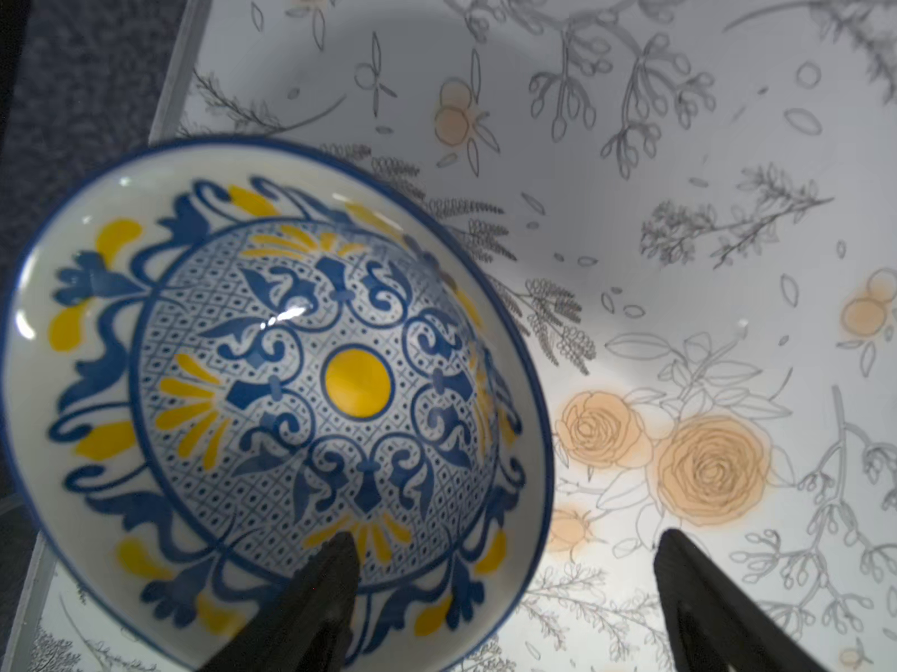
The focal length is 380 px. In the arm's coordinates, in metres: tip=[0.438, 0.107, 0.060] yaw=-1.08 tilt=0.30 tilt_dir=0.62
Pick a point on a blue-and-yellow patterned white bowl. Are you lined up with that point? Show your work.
Blue-and-yellow patterned white bowl: pixel (267, 372)
Spot straight below the gripper: (503, 547)
Error right in the picture ≈ -0.077 m
Error up in the picture ≈ 0.033 m
Picture right, in the arm's axes = (cos(yaw), sin(yaw)) = (cos(-1.08), sin(-1.08)) = (0.471, -0.882)
Picture up, in the arm's axes = (-sin(yaw), cos(yaw)) = (0.882, 0.471)
Move = error right · picture right + error up · picture up = -0.077 · (0.471, -0.882) + 0.033 · (0.882, 0.471) = (-0.007, 0.083) m
Goal = tip + move = (0.438, 0.107) + (-0.007, 0.083) = (0.431, 0.190) m
Distance to move = √((-0.007)² + 0.083²) = 0.083 m
Lined up (within 0.02 m)? 0.083 ≥ 0.02, so no
